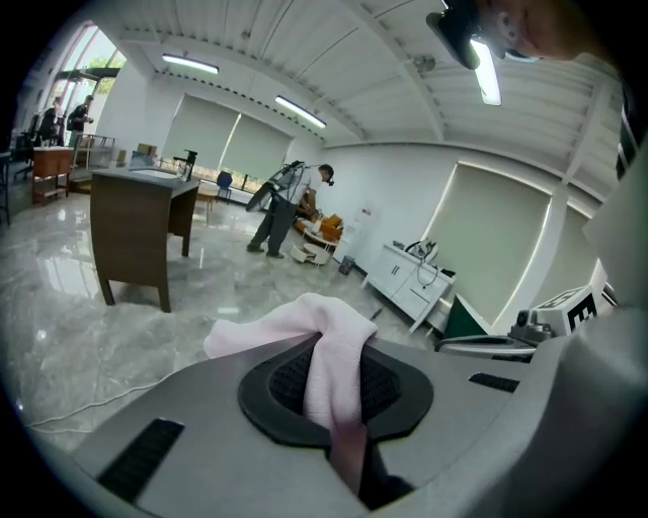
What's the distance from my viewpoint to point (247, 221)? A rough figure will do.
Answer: roughly 295 cm
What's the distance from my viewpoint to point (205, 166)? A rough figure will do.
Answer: roughly 315 cm
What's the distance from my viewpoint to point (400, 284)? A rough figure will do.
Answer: roughly 188 cm
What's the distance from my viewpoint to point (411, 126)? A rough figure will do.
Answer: roughly 207 cm
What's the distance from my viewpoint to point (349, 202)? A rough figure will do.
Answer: roughly 342 cm
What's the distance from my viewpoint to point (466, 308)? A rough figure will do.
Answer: roughly 123 cm
